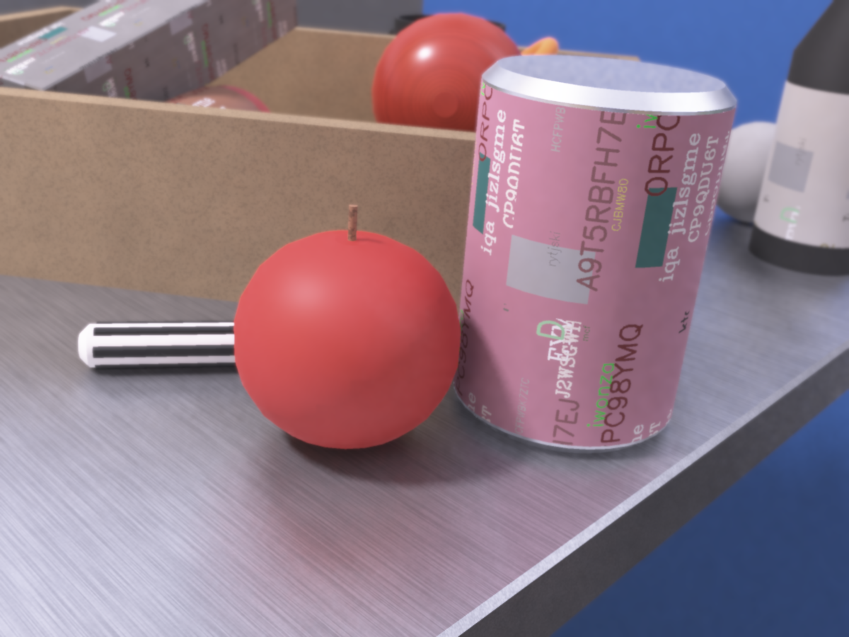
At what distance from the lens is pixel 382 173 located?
334 mm

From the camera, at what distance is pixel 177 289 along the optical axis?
14.31 inches

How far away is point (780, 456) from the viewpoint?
0.947 metres

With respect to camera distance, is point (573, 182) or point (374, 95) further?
point (374, 95)

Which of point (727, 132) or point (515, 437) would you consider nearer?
point (727, 132)

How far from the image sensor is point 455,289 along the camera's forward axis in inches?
13.71

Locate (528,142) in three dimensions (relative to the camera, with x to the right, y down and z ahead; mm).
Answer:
(28, -48, 241)

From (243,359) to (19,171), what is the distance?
0.166 meters

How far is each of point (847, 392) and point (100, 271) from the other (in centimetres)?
76.0

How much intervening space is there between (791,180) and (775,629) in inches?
29.11

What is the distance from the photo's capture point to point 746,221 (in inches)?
20.46

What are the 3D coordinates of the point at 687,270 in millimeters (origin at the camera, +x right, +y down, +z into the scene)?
(76, -14, 257)

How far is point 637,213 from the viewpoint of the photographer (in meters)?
0.240

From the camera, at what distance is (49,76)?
36.5cm

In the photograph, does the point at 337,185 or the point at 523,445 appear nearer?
the point at 523,445

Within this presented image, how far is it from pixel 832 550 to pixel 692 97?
0.840m

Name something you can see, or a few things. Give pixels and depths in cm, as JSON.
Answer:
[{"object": "can", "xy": [586, 245], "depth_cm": 24.4}]

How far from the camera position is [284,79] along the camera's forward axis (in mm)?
611
